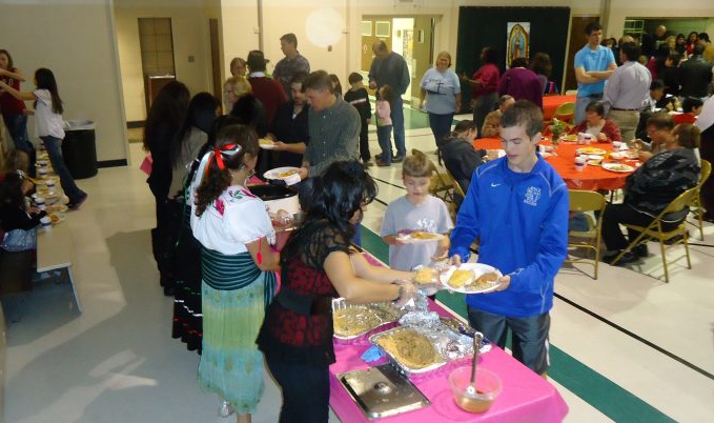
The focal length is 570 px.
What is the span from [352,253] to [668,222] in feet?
13.1

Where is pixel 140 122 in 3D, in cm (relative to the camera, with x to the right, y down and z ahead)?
(-461, -189, 1190)

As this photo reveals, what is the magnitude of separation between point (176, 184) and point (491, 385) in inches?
107

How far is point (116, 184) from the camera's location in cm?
794

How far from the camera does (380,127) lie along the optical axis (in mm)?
8761

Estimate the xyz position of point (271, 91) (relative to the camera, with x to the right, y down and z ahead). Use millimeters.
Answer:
(-1007, -1420, 6651)

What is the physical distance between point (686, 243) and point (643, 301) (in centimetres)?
108

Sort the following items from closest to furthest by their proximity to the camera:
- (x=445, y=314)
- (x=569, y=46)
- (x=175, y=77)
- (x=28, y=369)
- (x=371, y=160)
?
(x=445, y=314)
(x=28, y=369)
(x=371, y=160)
(x=175, y=77)
(x=569, y=46)

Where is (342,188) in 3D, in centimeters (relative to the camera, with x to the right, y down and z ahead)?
(-6, -9, 213)

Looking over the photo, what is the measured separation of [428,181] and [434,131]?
559cm

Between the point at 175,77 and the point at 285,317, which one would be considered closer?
the point at 285,317

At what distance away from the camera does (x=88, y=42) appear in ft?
26.9

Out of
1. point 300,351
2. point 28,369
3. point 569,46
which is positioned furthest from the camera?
point 569,46

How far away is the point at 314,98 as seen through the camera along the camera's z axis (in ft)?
14.0

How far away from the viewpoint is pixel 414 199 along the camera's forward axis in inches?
138

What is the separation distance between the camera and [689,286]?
5.04m

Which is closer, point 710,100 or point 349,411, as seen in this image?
point 349,411

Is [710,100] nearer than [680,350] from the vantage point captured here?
No

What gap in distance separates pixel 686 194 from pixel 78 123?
25.4ft

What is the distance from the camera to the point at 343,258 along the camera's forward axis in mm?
2112

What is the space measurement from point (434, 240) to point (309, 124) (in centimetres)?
170

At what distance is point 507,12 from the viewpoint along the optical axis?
12682mm

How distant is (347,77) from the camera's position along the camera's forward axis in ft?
35.9
